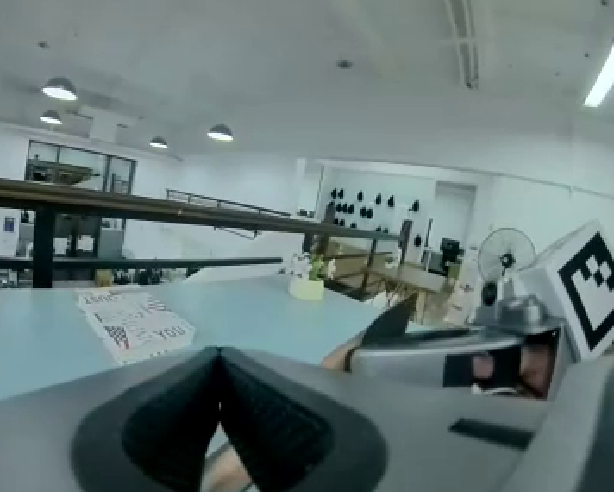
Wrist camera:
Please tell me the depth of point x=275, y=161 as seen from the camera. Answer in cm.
552.4 cm
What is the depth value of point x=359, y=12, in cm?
254.3 cm
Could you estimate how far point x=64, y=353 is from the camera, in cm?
28.9 cm
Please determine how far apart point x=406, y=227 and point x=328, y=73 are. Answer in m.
2.750 m
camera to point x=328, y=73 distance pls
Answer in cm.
393.4 cm
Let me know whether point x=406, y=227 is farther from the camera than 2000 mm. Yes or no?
yes
